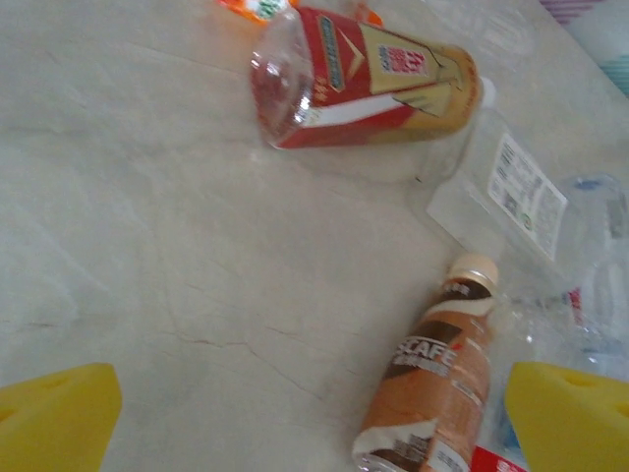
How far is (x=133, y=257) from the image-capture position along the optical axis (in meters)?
0.191

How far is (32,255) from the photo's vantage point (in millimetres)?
171

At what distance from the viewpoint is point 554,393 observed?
0.076 meters

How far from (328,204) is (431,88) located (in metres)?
0.093

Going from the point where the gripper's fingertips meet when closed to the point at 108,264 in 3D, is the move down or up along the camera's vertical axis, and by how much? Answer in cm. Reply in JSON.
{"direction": "up", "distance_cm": 2.2}

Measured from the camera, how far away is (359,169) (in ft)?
0.889

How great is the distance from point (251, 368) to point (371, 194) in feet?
0.465

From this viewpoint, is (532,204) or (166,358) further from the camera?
(532,204)

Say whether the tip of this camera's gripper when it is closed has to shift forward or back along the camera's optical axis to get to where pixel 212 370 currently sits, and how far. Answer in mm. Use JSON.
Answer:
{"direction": "forward", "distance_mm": 108}

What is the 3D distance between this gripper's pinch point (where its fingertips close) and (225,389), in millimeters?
126

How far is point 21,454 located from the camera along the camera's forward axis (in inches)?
2.49

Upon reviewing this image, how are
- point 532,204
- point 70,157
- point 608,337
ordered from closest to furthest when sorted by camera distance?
point 70,157
point 532,204
point 608,337

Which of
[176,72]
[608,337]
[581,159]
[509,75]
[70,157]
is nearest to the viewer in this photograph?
[70,157]

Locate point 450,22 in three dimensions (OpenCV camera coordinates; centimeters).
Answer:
(13.1, -19.9, 35.4)

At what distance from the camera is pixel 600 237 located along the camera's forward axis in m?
0.343

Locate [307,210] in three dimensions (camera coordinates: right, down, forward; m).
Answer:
(-0.001, -0.017, 0.245)

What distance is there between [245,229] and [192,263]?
36 mm

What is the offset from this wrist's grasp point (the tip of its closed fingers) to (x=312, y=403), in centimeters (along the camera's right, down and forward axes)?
(0.1, 6.2, 13.2)

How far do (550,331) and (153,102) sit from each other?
370 mm

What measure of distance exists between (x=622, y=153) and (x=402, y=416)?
1.652 feet

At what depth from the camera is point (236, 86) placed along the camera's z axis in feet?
0.768

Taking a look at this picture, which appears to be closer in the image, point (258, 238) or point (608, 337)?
point (258, 238)

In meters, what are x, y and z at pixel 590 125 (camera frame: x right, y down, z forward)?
(0.340, -0.135, 0.461)

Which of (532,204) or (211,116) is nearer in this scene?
(211,116)

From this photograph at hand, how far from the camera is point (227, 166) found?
0.223 m

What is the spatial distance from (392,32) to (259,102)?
0.277 feet

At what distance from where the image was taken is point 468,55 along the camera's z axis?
0.822 feet
